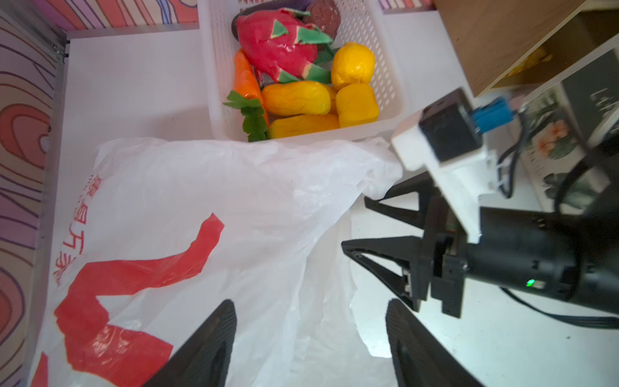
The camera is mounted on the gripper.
Q: Figure out whether the dragon fruit at 274,49 lies left or right of the hand.
A: left
Q: Relative to the gripper's current aim, how far over and up or down is the carrot at 246,76 in millimetres?
A: 93 to the left, then 84 up
Q: How far do the arm's fingertips sit from the lemons at 351,64 in millimetres? Digits only.
A: 320
